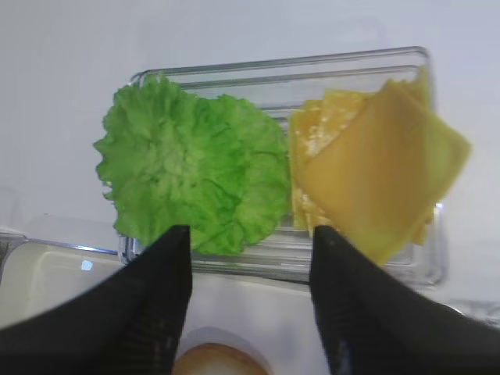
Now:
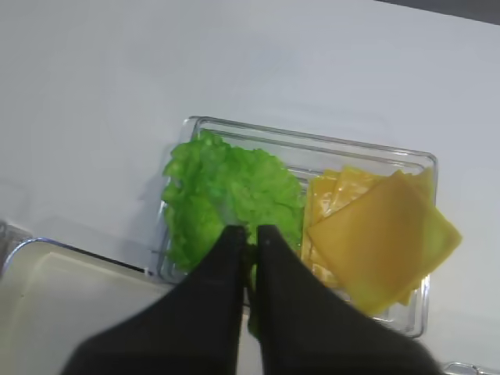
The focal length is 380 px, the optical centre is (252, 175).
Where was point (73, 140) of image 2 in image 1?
[43, 131]
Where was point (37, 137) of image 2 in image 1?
[10, 137]
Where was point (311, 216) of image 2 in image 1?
[297, 159]
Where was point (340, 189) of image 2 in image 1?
[325, 120]
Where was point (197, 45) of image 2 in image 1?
out of view
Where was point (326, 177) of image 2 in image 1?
[307, 110]
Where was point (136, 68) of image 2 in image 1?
[88, 37]
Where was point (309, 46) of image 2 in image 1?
out of view
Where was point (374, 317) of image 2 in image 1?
[383, 263]
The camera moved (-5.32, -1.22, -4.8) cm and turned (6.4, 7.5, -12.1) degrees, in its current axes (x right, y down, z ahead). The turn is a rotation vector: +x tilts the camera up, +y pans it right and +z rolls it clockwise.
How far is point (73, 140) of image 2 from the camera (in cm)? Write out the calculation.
Match in image 1: (43, 131)
Lens distortion: small
Corrected for the turn = (43, 131) rotated by (-6.4, -7.5, 12.1) degrees = (-13, 120)
Parallax in x = -13 - 73 = -86 px
Pixels from centre = -13 - 252 = -265 px
Depth = (focal length · move right - pixels from centre · move ahead) / parallax = (380 · (-5.32) - (-265) · (-4.8)) / (-86) = (-2021.6 - 1272) / (-86) = -3293.6 / (-86) = 38.3 cm
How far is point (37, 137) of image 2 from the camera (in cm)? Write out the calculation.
Match in image 1: (10, 137)
Lens distortion: small
Corrected for the turn = (10, 137) rotated by (-6.4, -7.5, 12.1) degrees = (-52, 118)
Parallax in x = -52 - 37 = -89 px
Pixels from centre = -52 - 252 = -304 px
Depth = (focal length · move right - pixels from centre · move ahead) / parallax = (380 · (-5.32) - (-304) · (-4.8)) / (-89) = (-2021.6 - 1459.2) / (-89) = -3480.8 / (-89) = 39.1 cm
